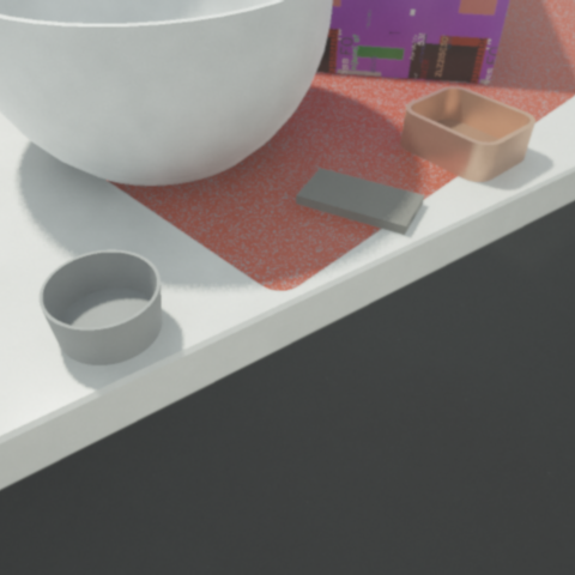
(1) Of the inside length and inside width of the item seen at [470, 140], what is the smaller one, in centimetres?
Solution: Around 4.9cm.
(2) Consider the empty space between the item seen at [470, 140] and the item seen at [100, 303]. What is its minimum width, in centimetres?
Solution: Around 19.5cm.
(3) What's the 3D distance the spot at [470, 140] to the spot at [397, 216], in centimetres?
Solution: Around 6.8cm.
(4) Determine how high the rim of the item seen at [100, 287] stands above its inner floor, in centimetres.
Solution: Around 2.1cm.
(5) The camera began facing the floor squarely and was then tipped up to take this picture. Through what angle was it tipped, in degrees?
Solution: Around 48 deg.
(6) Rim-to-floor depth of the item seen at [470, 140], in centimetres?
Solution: Around 2.1cm.
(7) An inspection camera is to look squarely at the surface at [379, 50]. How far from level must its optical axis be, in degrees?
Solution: Around 0 deg.
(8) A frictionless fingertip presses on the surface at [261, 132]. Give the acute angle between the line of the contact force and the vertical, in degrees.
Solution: Around 60 deg.
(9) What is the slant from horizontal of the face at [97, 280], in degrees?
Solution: Around 85 deg.
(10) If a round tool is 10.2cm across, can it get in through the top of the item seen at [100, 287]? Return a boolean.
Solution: False
